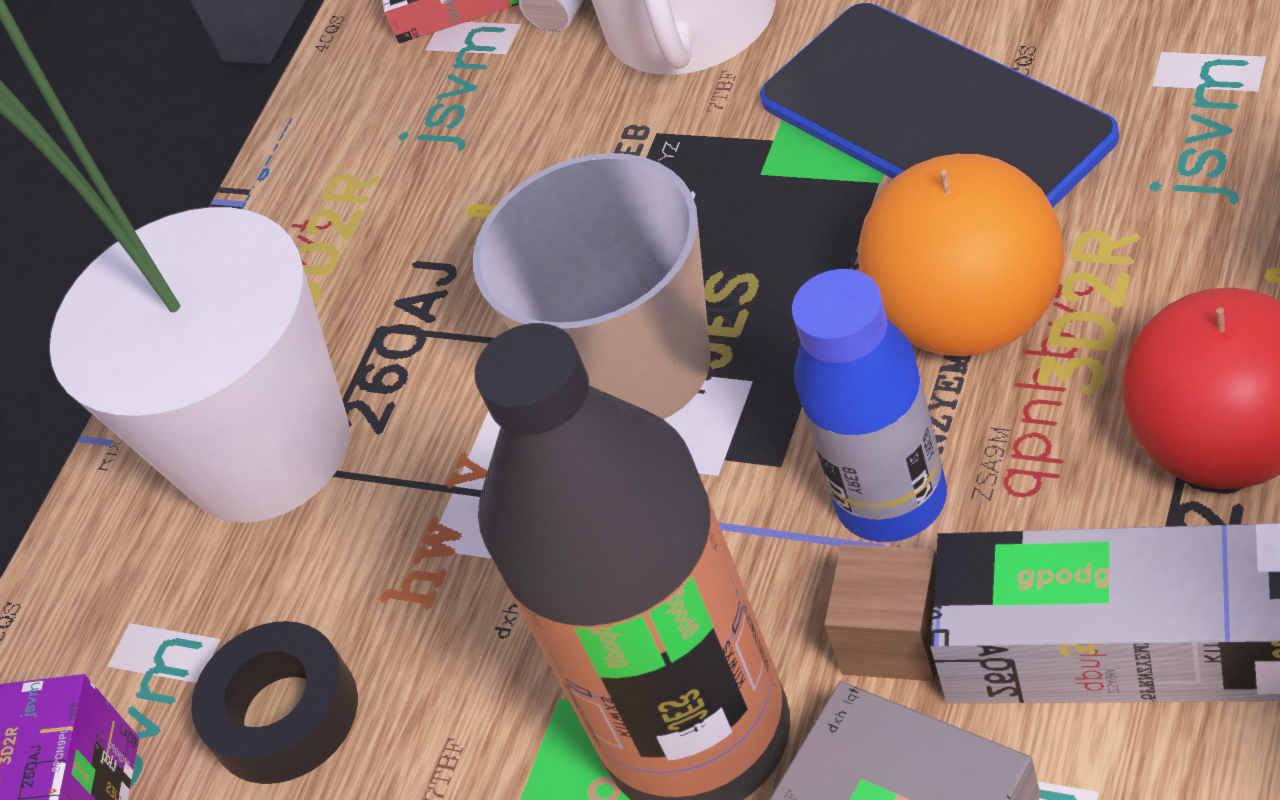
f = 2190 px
In camera coordinates, the bottle at (625,578) has a depth of sixty-four centimetres.
In camera coordinates, the cube at (883,612) has a depth of seventy-four centimetres.
In camera coordinates, the roll of tape at (294,732) has a depth of seventy-nine centimetres.
In camera coordinates, the phone at (932,103) has a depth of ninety-two centimetres.
The roll of tape at (294,732) measures six centimetres across.
Edge to edge, the cube at (883,612) spans four centimetres.
